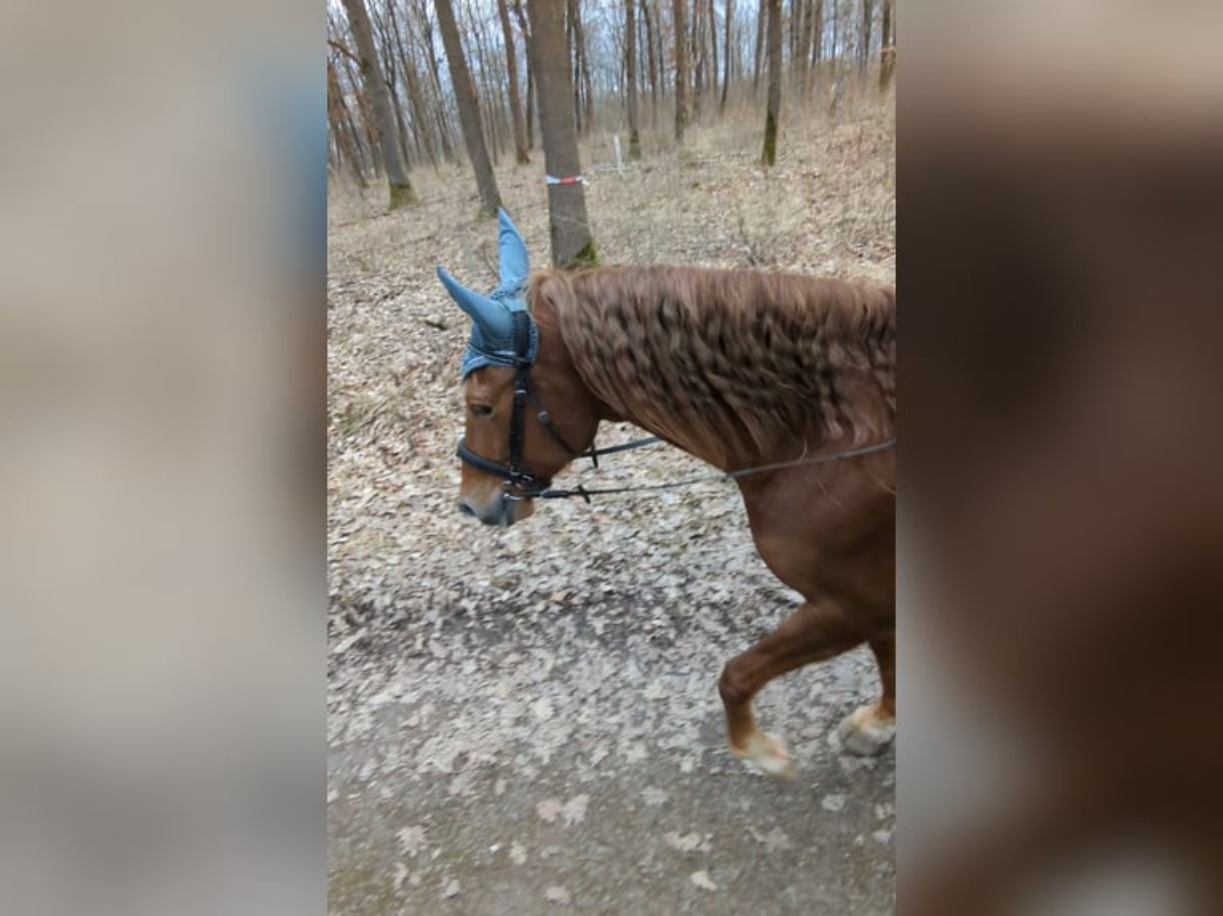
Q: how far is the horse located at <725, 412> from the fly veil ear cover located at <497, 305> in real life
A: around 0.61 m
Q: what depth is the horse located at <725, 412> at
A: around 2.02 m
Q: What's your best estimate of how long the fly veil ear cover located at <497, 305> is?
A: around 0.37 m
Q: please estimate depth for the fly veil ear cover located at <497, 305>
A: around 2.07 m
